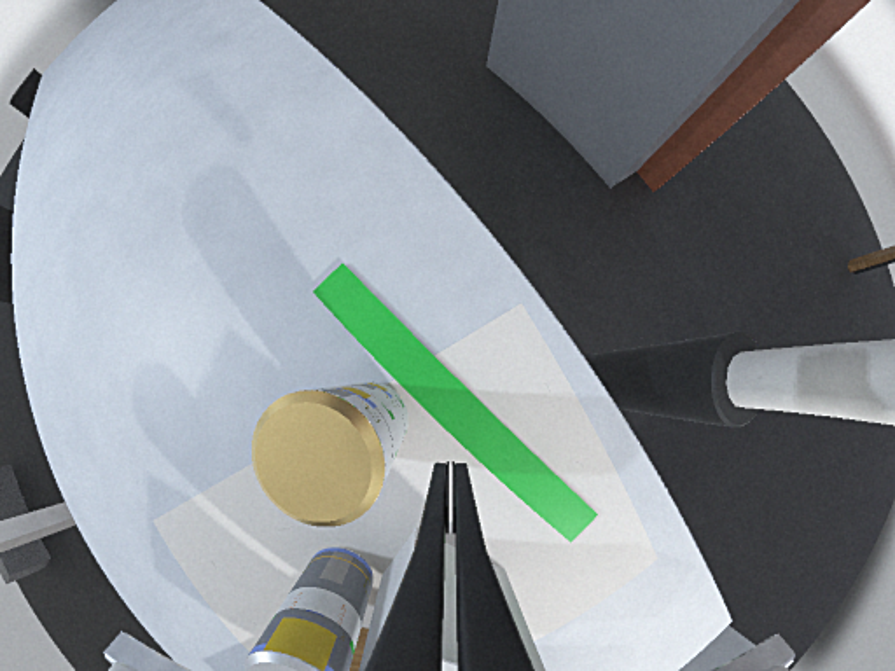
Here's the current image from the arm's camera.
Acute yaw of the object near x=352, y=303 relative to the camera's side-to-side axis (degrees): 45°
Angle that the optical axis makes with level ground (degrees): 83°
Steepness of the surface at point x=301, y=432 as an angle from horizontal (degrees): 0°
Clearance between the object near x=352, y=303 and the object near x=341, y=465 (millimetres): 6 mm
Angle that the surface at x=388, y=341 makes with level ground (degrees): 0°
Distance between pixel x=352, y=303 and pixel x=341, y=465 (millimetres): 156 mm
